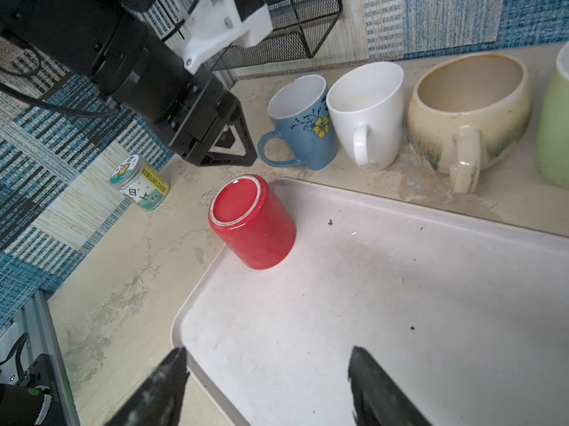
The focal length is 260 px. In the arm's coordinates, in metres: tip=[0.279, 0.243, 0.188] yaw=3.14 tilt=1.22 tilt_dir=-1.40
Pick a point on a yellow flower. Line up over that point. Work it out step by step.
Yellow flower: at (321, 128)
Spot straight below the gripper: (359, 419)
Error right in the picture ~ 0.031 m (measured parallel to the ground, though from here the point appears left of the landing spot)
Error up in the picture ~ 0.282 m
Picture right, in the arm's axes = (cos(yaw), sin(yaw)) = (cos(3.14), sin(3.14)) = (-1.000, 0.002)
Picture up, in the arm's axes = (-sin(yaw), cos(yaw)) = (-0.002, -1.000)
Move = error right * picture right + error up * picture up = 0.031 * (-1.000, 0.002) + 0.282 * (-0.002, -1.000) = (-0.032, -0.282) m
Target = tip + move = (0.279, 0.243) + (-0.032, -0.282) = (0.247, -0.039) m
Length of the move = sqrt((-0.032)**2 + (-0.282)**2) = 0.284 m
Lined up before moving (within 0.02 m)? 0.284 >= 0.02, so no
